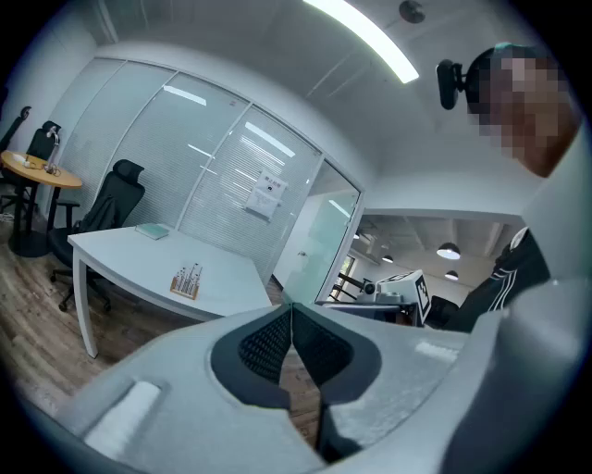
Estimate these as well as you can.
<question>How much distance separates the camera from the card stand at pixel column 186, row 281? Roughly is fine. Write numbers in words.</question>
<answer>forty-five centimetres</answer>
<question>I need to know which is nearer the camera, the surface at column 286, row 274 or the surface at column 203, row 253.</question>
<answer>the surface at column 203, row 253</answer>
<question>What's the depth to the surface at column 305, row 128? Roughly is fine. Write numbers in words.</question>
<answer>one hundred sixty-six centimetres</answer>
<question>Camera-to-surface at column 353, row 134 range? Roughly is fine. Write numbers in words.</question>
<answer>two hundred three centimetres</answer>
